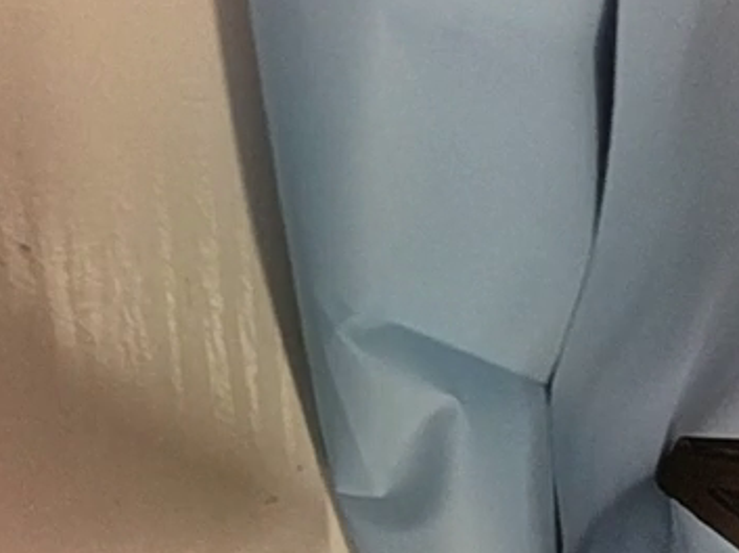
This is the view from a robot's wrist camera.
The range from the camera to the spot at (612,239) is 12.9 cm.
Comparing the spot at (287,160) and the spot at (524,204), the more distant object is the spot at (524,204).
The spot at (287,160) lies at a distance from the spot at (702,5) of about 10.5 cm.
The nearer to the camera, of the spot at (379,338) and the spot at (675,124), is the spot at (379,338).
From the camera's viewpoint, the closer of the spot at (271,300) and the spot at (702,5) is the spot at (271,300).
